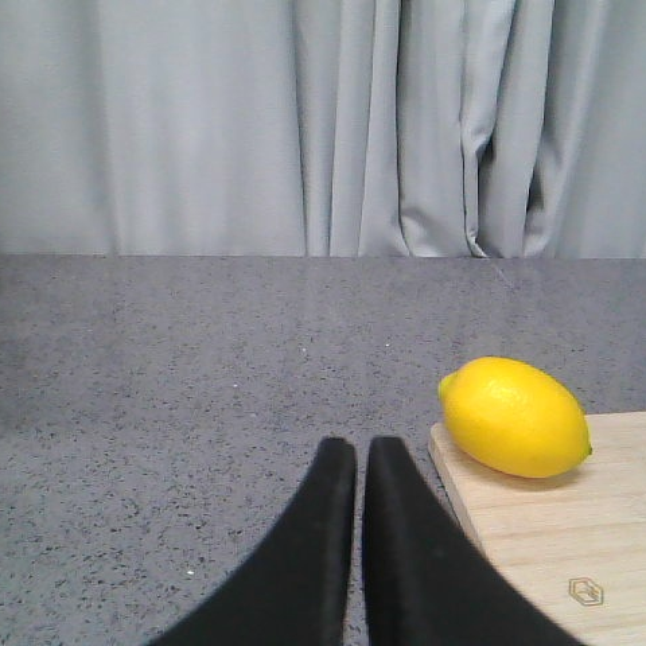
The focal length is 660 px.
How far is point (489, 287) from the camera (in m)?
0.691
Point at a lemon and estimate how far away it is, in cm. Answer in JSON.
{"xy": [510, 413], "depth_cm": 36.8}
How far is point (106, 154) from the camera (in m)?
0.665
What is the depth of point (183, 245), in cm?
71.3
